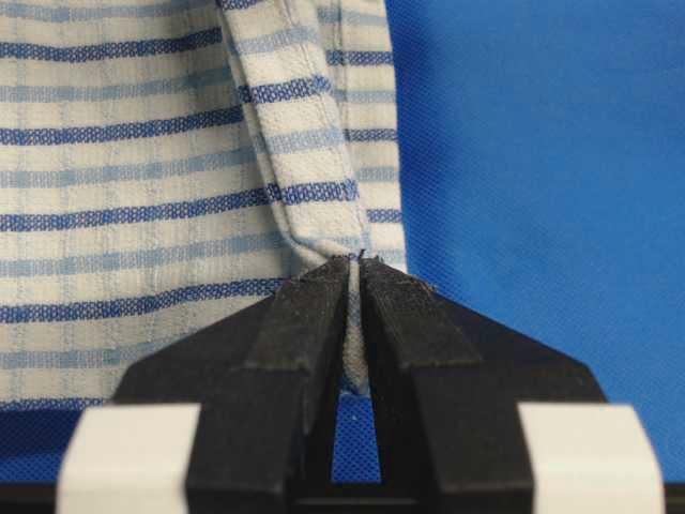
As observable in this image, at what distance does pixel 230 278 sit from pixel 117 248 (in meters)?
0.03

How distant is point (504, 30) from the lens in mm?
231

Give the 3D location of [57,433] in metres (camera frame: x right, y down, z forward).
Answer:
(-0.078, 0.052, 0.194)

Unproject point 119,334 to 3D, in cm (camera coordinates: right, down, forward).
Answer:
(-6.0, 2.3, 19.2)

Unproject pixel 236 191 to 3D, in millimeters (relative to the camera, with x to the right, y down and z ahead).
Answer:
(-27, -18, 197)

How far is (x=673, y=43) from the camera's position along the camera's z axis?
0.23 meters

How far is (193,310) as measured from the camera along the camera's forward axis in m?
0.19

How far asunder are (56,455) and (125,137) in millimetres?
93

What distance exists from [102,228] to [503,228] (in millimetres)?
121

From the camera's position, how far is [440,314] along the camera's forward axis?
104 mm

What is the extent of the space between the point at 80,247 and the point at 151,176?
29 millimetres

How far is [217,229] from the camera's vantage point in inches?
7.70

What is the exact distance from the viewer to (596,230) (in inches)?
8.46

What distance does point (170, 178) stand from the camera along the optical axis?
19.8 centimetres

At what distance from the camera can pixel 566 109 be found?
0.23m

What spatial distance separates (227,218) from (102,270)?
1.51 inches

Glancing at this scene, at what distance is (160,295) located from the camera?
0.19m

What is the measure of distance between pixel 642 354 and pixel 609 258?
0.03 meters
